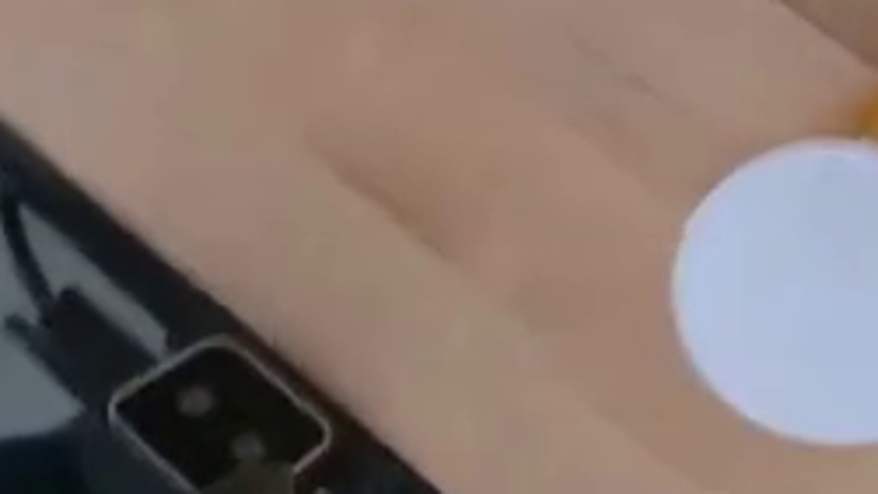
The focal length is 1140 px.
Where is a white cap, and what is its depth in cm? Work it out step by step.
Position in the image: (830, 268)
Endpoints: (832, 141), (832, 443)
Span in pixels = 443 - 141 = 302 px
Actual span ≈ 4.3 cm
Distance from the camera = focal length * actual span / span in pixels = 1140 * 4.3 / 302 = 16.2 cm
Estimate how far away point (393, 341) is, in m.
0.282
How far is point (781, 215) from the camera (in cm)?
15.7
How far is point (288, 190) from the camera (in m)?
0.281
